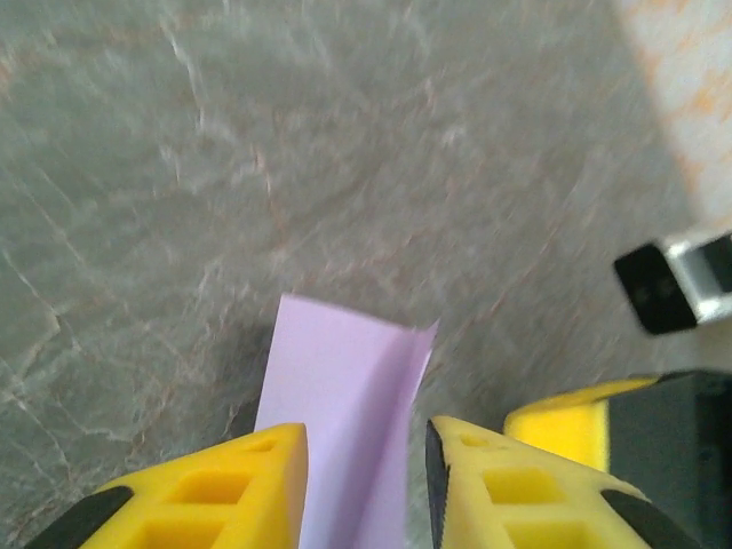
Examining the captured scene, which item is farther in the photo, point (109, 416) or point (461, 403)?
point (461, 403)

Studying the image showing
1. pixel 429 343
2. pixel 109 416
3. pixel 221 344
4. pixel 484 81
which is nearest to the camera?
pixel 109 416

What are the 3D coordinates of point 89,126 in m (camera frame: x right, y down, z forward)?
(-0.087, -0.048, 0.143)

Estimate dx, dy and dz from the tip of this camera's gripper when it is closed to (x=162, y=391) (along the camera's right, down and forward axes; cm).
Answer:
(-6.2, 0.1, 4.4)

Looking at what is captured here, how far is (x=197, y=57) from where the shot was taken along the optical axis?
0.172 meters

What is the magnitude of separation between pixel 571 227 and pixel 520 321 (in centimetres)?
10.1

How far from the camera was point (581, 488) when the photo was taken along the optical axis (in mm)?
62

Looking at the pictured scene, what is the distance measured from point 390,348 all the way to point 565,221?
18.5cm

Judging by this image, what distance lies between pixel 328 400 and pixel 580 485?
4.57 inches

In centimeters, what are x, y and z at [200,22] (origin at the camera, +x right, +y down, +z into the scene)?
(-6.3, -10.0, 17.6)

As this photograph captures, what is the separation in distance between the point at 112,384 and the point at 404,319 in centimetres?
11.7

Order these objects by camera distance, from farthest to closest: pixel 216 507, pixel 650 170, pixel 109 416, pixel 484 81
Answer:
pixel 650 170 > pixel 484 81 > pixel 109 416 > pixel 216 507

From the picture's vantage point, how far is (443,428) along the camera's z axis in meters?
0.083

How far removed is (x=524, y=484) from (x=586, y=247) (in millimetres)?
283

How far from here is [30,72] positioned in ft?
0.449

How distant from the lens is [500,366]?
0.759 feet

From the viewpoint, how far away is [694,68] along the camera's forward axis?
52.6 cm

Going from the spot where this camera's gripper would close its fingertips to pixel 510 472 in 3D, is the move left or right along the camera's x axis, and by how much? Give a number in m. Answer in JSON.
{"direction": "right", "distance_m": 0.022}

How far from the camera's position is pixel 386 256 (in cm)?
20.4

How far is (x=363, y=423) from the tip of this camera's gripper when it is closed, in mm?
85

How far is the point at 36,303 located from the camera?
0.407 ft

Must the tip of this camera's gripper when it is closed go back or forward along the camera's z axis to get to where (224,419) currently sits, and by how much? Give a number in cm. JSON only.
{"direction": "forward", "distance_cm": 5.3}

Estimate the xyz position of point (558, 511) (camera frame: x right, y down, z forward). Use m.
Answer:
(0.026, 0.030, 0.057)

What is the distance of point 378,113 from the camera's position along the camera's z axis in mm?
223

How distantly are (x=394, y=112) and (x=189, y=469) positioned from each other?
0.201m

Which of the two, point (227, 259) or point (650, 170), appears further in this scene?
point (650, 170)

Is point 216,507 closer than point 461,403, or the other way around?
point 216,507
